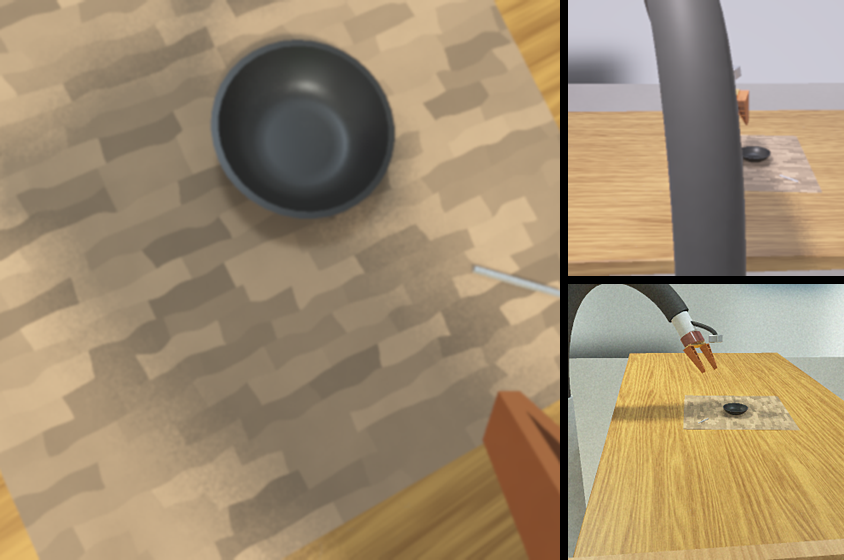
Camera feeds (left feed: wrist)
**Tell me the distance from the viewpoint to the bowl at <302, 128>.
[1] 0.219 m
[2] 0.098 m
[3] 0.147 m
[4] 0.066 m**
1

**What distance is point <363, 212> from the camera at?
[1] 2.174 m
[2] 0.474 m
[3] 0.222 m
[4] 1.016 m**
3

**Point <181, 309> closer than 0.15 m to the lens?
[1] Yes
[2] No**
2

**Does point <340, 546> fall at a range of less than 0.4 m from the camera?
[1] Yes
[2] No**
1

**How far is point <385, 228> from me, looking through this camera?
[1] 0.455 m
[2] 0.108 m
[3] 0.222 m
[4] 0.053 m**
3

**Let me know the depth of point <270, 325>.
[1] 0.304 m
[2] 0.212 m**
2

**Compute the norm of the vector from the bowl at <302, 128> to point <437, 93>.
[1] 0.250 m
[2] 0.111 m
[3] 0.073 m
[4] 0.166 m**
3

